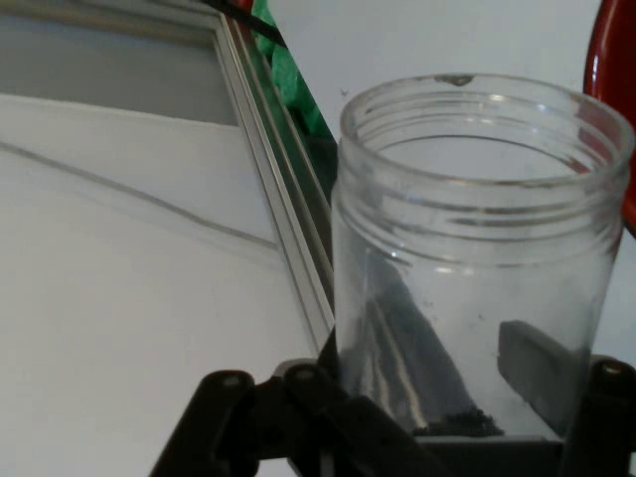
- Work out how far the red bowl at pixel 610,89 is from the camera's viewpoint.
- Estimated at 226 mm.
- Relative to the camera, is the surface at 617,273 farther off than the surface at 496,66? (Y/N)
- N
- what is distance between the surface at 496,66 and the red bowl at pixel 610,89
- Best guess: 149 mm.
- If I'm looking through this camera, how far away is the surface at 147,242?
- Maybe 682 mm.
- Give the depth of the surface at 308,124 relative to the camera.
- Around 847 mm.
- What depth does the camera see the surface at 79,176 at?
- Looks like 725 mm.
